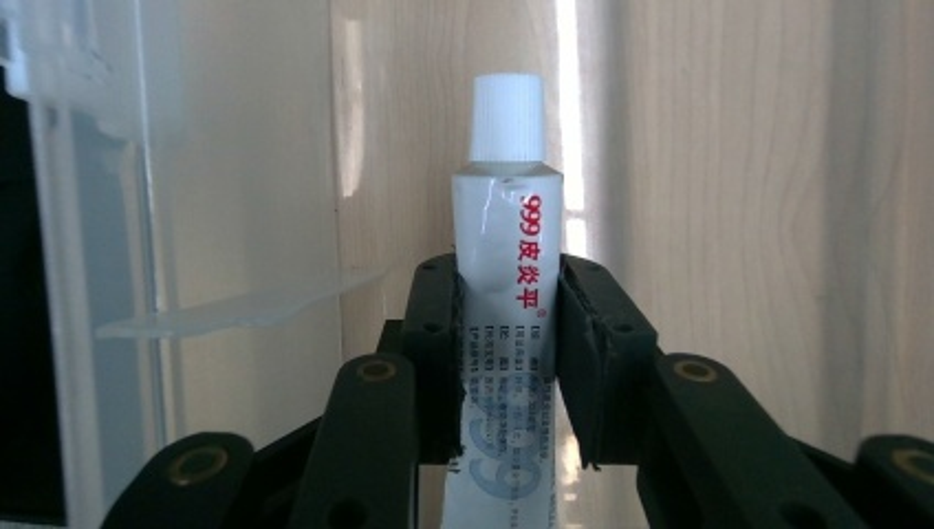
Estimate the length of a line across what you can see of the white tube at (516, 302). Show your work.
Physical size ~ 1.7 cm
Opposite edges: (466, 301), (554, 303)
Size in pixels = sqrt((554 - 466)**2 + (303 - 301)**2) = 88 px
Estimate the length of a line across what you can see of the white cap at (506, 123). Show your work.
Physical size ~ 1.5 cm
Opposite edges: (506, 73), (506, 159)
Size in pixels = 159 - 73 = 86 px
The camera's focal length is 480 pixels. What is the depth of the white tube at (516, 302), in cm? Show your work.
Distance from the camera = focal length * physical size / size in pixels = 480 * 1.7 / 88 = 9.3 cm
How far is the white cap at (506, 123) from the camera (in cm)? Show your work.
Distance from the camera = focal length * physical size / size in pixels = 480 * 1.5 / 86 = 8.4 cm
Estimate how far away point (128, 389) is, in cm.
16.1
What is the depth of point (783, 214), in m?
0.157
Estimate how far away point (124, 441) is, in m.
0.162
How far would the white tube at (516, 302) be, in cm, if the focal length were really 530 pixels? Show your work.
Distance from the camera = focal length * physical size / size in pixels = 530 * 1.7 / 88 = 10.2 cm
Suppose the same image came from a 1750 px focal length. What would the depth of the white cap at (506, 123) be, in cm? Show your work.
Distance from the camera = focal length * physical size / size in pixels = 1750 * 1.5 / 86 = 30.5 cm
